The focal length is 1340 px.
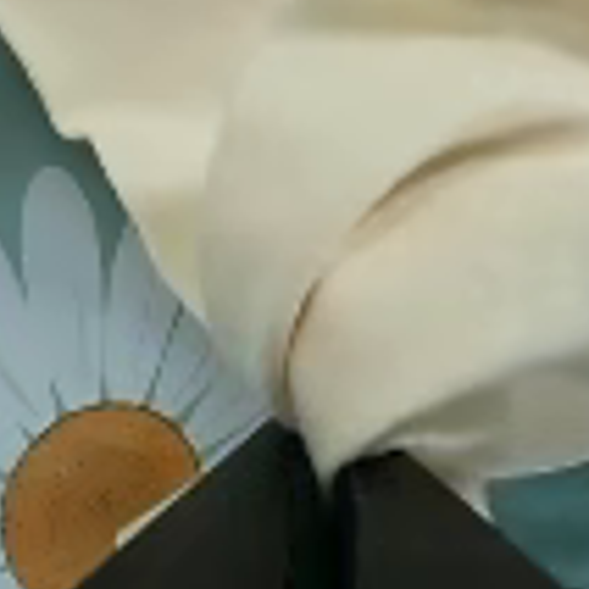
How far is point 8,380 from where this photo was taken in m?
0.222

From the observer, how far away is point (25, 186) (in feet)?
0.722

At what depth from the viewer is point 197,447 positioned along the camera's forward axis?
23.7cm

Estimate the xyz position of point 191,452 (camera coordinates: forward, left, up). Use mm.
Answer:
(237, 18, -28)

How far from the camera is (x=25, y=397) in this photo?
0.732 ft

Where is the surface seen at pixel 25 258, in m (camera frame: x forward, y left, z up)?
(0.221, 0.044, 0.006)

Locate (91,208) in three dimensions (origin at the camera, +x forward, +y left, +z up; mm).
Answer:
(226, 34, 15)

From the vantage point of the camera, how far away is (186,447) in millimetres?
236

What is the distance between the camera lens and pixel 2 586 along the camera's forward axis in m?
0.224

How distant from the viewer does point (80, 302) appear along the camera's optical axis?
0.742 ft

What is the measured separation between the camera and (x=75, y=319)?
0.226 m

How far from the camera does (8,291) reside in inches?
8.68
